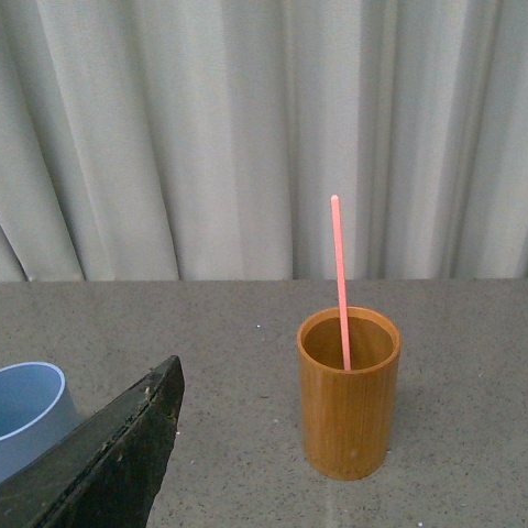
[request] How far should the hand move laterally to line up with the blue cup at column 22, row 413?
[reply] 25.9 centimeters to the left, roughly.
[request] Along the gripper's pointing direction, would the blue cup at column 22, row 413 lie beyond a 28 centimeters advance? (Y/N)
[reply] N
